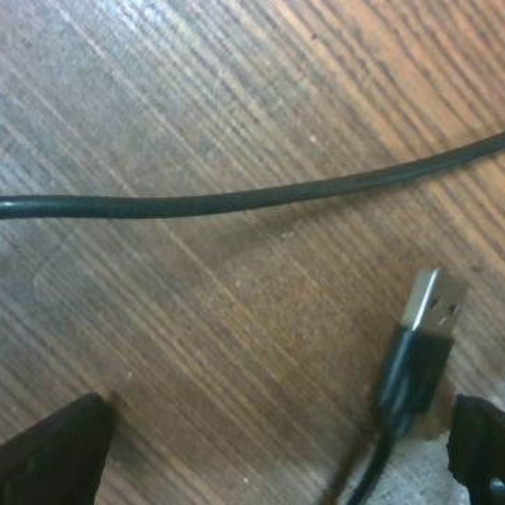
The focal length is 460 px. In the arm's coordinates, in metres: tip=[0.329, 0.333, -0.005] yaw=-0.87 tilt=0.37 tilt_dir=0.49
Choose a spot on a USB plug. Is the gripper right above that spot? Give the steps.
USB plug: at (431, 312)
Where the gripper would land: (283, 407)
Offset right in the image ~ 0.032 m
Offset up in the image ~ 0.021 m
Image right, in the arm's axes = (cos(yaw), sin(yaw)) = (cos(-0.87), sin(-0.87)) = (0.645, -0.764)
Image up, in the arm's axes = (-sin(yaw), cos(yaw)) = (0.764, 0.645)
Move = offset right * image right + offset up * image up = 0.032 * (0.645, -0.764) + 0.021 * (0.764, 0.645) = (0.037, -0.011) m
New position = tip + move = (0.329, 0.333) + (0.037, -0.011) = (0.366, 0.322) m
Distance to move = sqrt(0.037**2 + (-0.011)**2) = 0.039 m
Lined up (within 0.02 m)? 0.039 >= 0.02, so no
